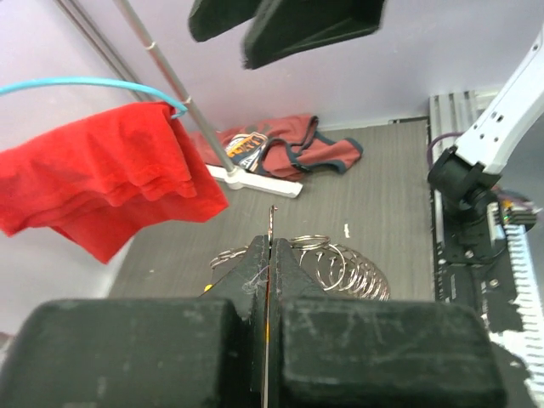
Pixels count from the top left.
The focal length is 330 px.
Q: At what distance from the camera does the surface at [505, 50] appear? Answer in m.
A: Its depth is about 0.642 meters.
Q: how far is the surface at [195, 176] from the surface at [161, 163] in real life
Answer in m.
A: The distance is about 0.070 meters.
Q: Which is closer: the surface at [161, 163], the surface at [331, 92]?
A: Closer: the surface at [161, 163]
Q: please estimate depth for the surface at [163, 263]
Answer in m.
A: 0.774 meters from the camera.
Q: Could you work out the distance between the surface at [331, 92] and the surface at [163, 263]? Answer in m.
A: It comes to 0.570 meters.
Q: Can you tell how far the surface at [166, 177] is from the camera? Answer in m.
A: Roughly 0.493 meters.
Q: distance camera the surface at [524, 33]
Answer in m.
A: 0.611 meters from the camera.
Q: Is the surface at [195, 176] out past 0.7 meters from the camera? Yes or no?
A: no
